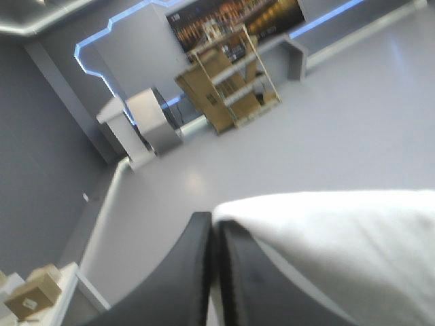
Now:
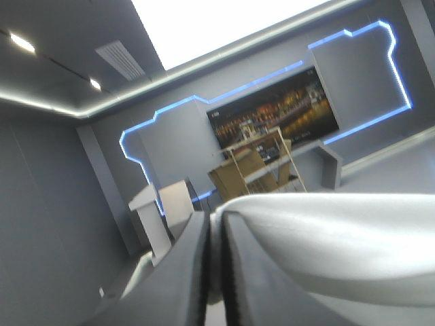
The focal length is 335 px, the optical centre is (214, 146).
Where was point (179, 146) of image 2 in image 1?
[138, 51]
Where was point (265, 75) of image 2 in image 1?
out of view
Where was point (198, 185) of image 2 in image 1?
[165, 91]
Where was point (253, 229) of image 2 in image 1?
moved
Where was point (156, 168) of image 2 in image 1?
[119, 78]
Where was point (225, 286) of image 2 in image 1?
on the gripper
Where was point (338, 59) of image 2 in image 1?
out of view
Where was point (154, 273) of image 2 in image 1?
on the gripper
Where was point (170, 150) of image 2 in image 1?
[130, 57]
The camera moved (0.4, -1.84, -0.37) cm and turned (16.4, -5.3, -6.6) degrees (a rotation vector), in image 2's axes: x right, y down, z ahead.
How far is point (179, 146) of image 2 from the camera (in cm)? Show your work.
In image 1: (138, 51)
Lens distortion: small
Without the rotation = (138, 51) rotated by (-16.4, 5.3, 6.6) degrees = (178, 144)
Parallax in y = 144 − 146 = -2 px, too small to triangulate
Estimated depth ≈ 639.6 cm
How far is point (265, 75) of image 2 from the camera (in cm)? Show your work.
In image 1: out of view, so can't triangulate
Estimated depth ≈ 617.0 cm
